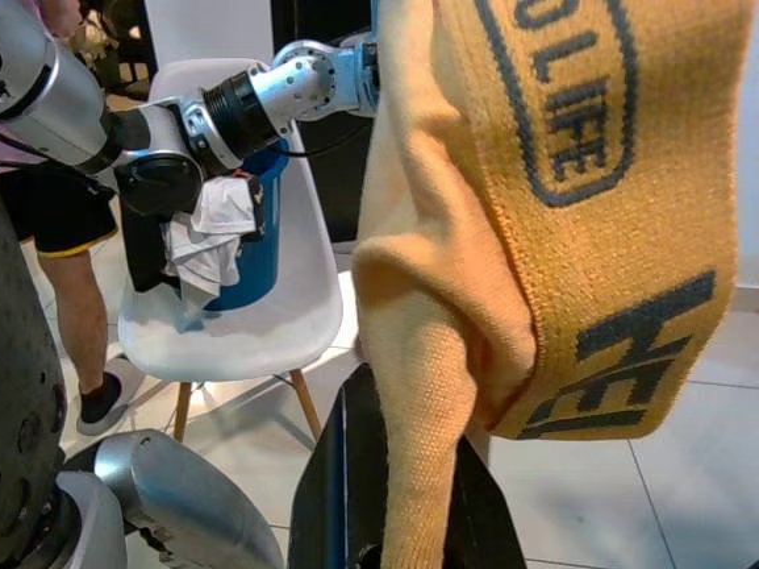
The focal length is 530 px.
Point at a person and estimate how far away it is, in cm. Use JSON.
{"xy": [75, 264], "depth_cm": 93.5}
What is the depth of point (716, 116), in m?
0.07
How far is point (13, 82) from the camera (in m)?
0.28
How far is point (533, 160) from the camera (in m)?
0.07
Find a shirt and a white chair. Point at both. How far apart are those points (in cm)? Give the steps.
Shirt: pixel (575, 196), depth ≈ 7.1 cm
White chair: pixel (244, 343), depth ≈ 88.1 cm
Offset in the image plane ≈ 20.1 cm
Depth offset = 88.1 - 7.1 = 81.0 cm
Total distance = √(offset in the image plane² + depth offset²) = √(20.1² + 81.0²) = 83.5 cm
